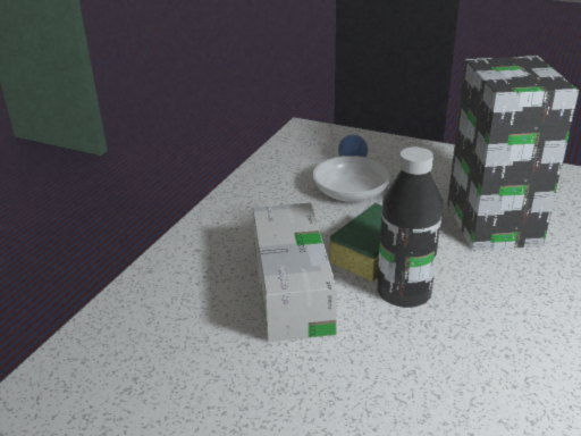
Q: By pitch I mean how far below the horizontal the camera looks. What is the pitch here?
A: 32°
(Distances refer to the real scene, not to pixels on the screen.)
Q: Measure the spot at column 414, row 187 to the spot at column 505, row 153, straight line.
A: 14cm
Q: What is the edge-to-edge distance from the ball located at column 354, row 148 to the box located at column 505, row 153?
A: 14cm
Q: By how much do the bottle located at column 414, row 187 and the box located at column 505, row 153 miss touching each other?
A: 8cm
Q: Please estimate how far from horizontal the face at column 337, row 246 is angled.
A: 88°
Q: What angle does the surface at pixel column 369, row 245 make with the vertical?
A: 89°
